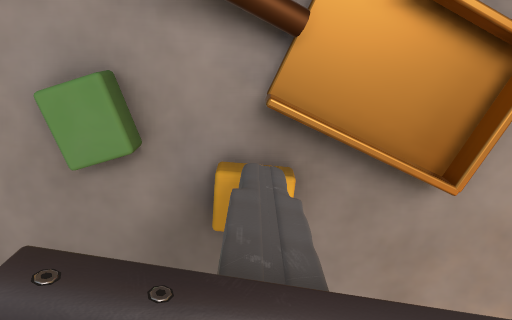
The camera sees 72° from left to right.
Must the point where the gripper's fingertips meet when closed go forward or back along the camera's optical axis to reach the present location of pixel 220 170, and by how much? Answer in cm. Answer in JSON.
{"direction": "forward", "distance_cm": 2.9}

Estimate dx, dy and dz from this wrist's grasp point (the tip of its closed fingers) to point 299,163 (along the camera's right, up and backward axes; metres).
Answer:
(0.027, 0.011, -0.049)

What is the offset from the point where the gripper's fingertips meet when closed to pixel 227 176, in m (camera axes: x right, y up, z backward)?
(-0.019, 0.004, -0.028)

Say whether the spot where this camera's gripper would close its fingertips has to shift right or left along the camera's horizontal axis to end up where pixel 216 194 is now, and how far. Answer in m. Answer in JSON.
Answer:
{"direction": "left", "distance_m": 0.027}

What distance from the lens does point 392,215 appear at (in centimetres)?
24.7

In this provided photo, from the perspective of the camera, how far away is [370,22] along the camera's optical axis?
20.1 cm

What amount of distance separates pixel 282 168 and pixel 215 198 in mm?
47

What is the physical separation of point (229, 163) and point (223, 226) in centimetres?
4.1

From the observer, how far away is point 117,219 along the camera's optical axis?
9.71 inches

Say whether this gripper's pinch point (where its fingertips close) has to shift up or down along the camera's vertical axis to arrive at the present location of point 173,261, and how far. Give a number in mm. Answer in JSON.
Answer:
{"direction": "down", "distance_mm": 61}

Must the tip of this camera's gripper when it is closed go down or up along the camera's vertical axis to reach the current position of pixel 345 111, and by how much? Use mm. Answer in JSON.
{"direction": "up", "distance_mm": 44}

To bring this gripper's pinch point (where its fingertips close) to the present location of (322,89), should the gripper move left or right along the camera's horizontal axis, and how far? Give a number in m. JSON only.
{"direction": "right", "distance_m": 0.038}

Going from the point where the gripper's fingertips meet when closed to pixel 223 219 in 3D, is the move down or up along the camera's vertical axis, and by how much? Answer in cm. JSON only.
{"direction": "down", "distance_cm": 2.4}

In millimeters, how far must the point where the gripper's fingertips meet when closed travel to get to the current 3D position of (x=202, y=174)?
64

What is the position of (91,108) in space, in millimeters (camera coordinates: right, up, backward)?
(-94, 29, -199)

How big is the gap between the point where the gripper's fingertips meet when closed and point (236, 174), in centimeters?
3.2

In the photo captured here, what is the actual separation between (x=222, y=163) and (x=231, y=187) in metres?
0.020

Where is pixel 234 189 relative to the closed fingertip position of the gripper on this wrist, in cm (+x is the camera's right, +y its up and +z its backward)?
(-1.1, 0.2, 4.1)

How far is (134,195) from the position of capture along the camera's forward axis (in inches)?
9.48

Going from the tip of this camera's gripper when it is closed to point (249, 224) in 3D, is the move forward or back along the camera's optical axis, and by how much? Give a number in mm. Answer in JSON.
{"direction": "back", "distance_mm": 68}
